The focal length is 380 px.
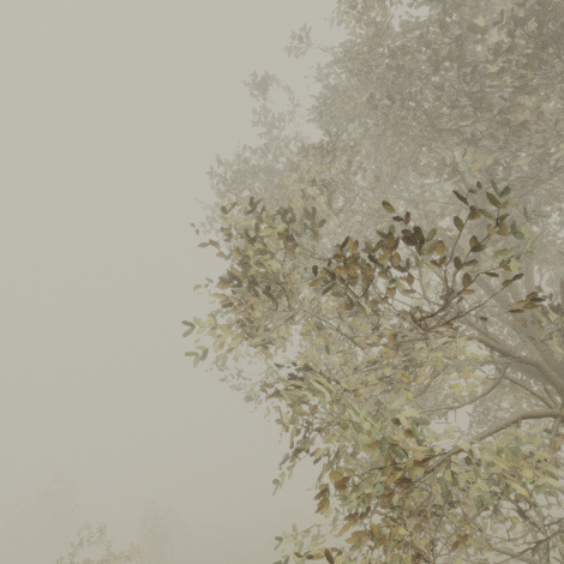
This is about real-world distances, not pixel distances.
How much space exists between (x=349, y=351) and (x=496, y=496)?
2.70 metres

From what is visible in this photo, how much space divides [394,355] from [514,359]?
10.7ft

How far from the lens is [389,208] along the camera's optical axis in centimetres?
309

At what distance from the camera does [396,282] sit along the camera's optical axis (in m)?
3.65

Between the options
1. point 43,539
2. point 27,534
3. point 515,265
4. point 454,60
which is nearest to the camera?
point 515,265

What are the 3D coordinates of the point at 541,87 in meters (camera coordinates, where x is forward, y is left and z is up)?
(5.72, -3.72, 2.85)

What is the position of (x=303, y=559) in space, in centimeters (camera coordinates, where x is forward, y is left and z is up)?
(419, -19, -282)

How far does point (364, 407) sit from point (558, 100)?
5.20 meters

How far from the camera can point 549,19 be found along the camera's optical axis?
488 centimetres

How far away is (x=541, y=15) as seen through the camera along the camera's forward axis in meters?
4.78

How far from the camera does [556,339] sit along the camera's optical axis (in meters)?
5.35

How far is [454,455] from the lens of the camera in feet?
14.7

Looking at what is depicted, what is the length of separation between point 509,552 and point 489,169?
604cm

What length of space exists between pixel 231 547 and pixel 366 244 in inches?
1301

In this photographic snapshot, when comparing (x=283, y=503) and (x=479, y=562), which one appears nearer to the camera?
(x=479, y=562)

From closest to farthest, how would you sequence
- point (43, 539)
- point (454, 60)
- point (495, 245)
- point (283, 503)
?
point (454, 60) → point (495, 245) → point (43, 539) → point (283, 503)

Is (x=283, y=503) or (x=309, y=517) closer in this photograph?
(x=309, y=517)

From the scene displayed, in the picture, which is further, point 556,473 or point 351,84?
point 351,84

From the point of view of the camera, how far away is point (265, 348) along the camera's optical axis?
4.78 m
